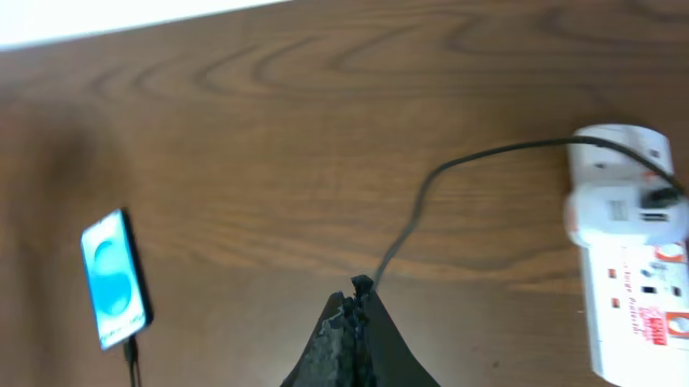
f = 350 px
> Distance of point column 240, row 215 from the lens?
Its depth is about 409 mm.
> Distance of point column 404, row 120 from the lens?
Its depth is about 380 mm.
> Distance of point column 586, row 23 from the lens?
Its depth is about 350 mm.
> Distance of point column 644, row 371 from the lens?
Its depth is about 256 mm.
> Distance of point column 120, row 354 from the lens?
Its depth is about 410 mm.
